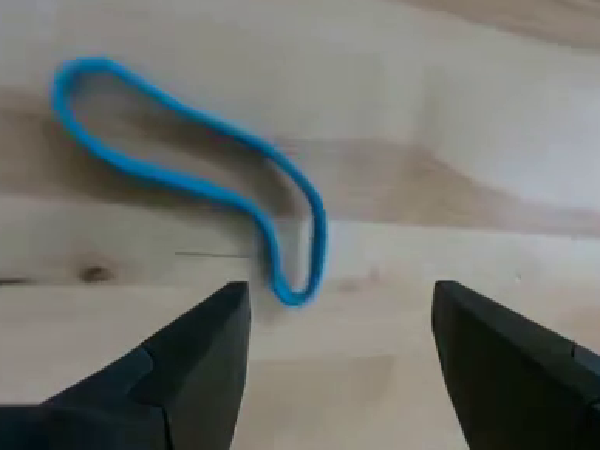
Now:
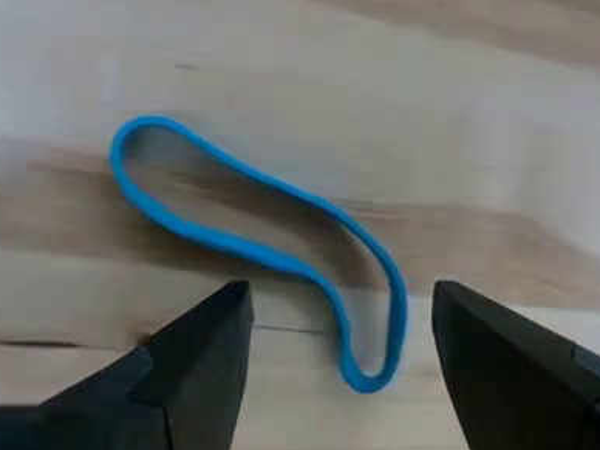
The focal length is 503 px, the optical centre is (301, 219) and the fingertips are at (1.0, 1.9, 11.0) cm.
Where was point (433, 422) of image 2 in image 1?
[349, 328]
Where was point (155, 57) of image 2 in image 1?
[91, 4]
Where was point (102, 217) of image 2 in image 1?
[43, 156]
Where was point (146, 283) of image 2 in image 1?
[88, 218]
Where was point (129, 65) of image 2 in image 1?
[66, 11]
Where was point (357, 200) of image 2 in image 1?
[281, 136]
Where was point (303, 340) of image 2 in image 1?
[235, 265]
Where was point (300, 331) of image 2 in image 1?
[232, 257]
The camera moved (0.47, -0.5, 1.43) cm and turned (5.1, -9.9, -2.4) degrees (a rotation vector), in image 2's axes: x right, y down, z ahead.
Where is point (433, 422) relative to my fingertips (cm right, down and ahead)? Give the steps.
In image 1: (349, 328)
Lens distortion: small, but the parallax is too slight for a reliable depth
Estimated depth ≈ 13.0 cm
Right of the camera = (x - centre x) · depth / focal length = (433 - 301) · 13.0 / 503 = 3.4 cm
Down from the camera = (y - centre y) · depth / focal length = (422 - 219) · 13.0 / 503 = 5.2 cm
Offset = (right, down, depth) - fingertips = (3.4, 5.2, 13.0) - (1.0, 1.9, 11.0) = (2.4, 3.3, 2.0) cm
Would the fingertips close on that exact spot? no
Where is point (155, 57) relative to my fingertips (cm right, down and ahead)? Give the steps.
In image 1: (91, 4)
Lens distortion: small
Corrected for the turn = (91, 4) rotated by (-5.1, 9.9, 2.4) degrees = (199, 59)
Parallax in x = 199 - 155 = 44 px
Pixels from centre = 199 - 301 = -102 px
Depth = (focal length · move right - pixels from centre · move ahead) / parallax = (503 · 0.47 - (-102) · 1.43) / 44 = (236.41 - (-145.86)) / 44 = 382.27 / 44 = 8.7 cm
Right of the camera = (x - centre x) · depth / focal length = (155 - 301) · 8.7 / 503 = -2.5 cm
Down from the camera = (y - centre y) · depth / focal length = (57 - 219) · 8.7 / 503 = -2.8 cm
Offset = (right, down, depth) - fingertips = (-2.5, -2.8, 8.7) - (1.0, 1.9, 11.0) = (-3.5, -4.7, -2.3) cm
Would the fingertips close on that exact spot? no
